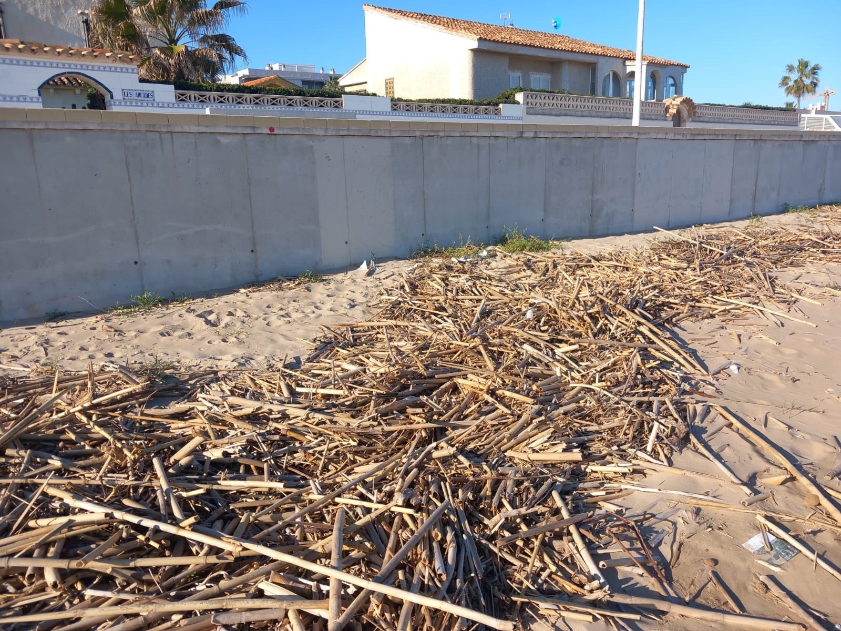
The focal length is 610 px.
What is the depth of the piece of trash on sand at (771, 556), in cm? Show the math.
Edges: (742, 545), (798, 553)
Real span: about 33.5 cm
Span in the image = sqrt((798 - 742)^2 + (553 - 545)^2) = 57 px
Distance = focal length * real span / span in the image = 610 * 33.5 / 57 = 358.5 cm
